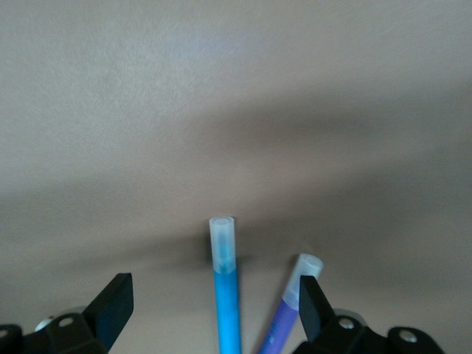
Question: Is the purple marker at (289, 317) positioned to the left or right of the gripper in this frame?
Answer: right

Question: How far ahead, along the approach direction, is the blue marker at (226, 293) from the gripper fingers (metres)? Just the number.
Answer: 0.027

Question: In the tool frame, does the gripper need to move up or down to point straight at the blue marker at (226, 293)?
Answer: down

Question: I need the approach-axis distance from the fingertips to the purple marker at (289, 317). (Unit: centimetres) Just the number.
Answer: 2.9

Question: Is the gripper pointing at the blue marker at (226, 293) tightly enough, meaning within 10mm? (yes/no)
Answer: no

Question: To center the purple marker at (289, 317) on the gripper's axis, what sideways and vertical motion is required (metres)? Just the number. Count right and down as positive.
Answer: [0.047, 0.041]

